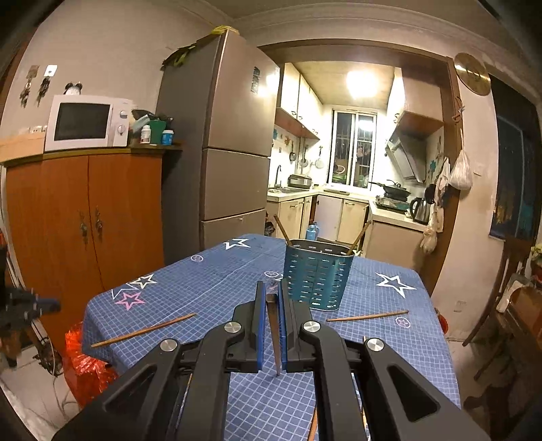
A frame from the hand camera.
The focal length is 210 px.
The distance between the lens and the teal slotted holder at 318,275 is 43 centimeters.
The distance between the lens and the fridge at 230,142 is 98 centimeters.
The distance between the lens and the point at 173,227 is 110 centimeters.
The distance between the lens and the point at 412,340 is 32 centimeters.
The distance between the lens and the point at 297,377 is 27 centimeters.
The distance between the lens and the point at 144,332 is 31 centimeters.
